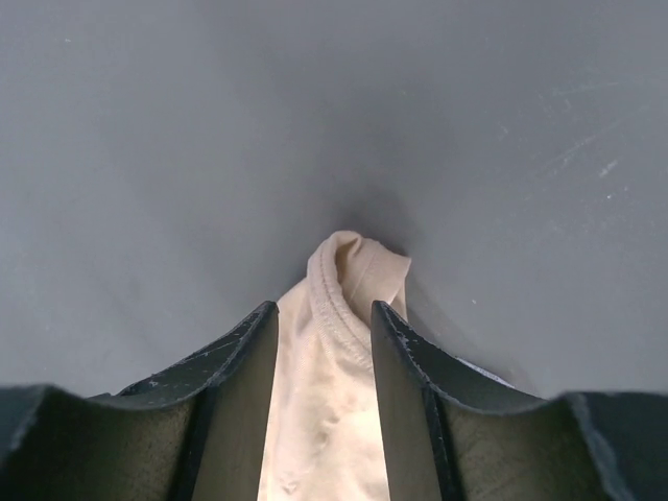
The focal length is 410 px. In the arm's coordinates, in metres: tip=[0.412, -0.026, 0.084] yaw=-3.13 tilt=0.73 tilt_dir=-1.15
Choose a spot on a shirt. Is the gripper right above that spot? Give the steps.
Shirt: pixel (350, 273)
Spot straight below the gripper: (345, 288)
Error right in the image ≈ -0.002 m
Error up in the image ≈ 0.003 m
Image right, in the arm's axes = (cos(yaw), sin(yaw)) = (cos(-3.13), sin(-3.13)) = (-1.000, -0.012)
Image up, in the arm's axes = (-sin(yaw), cos(yaw)) = (0.012, -1.000)
Move = error right × image right + error up × image up = -0.002 × (-1.000, -0.012) + 0.003 × (0.012, -1.000) = (0.002, -0.003) m
Goal = tip + move = (0.412, -0.026) + (0.002, -0.003) = (0.414, -0.029) m
Length of the move = √(0.002² + (-0.003)²) = 0.004 m
Lined up (within 0.02 m)? 0.004 < 0.02, so yes
